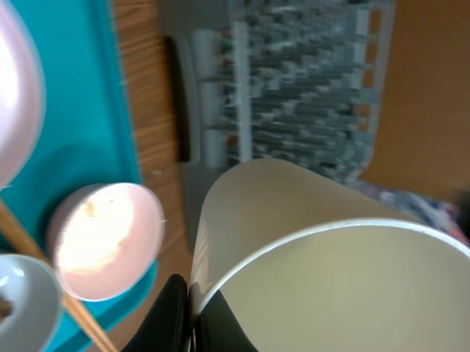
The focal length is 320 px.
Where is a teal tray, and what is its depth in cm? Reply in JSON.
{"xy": [84, 153], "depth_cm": 31.4}
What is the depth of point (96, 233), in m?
0.331
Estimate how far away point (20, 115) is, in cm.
25.1
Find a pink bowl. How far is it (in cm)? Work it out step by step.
Position in the image: (99, 285)
Edges: (47, 242), (161, 242)
Span in pixels = 161 - 47 = 114 px
True span ≈ 11.8 cm
Distance = focal length * true span / span in pixels = 320 * 11.8 / 114 = 33.1 cm
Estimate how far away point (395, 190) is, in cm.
84.9
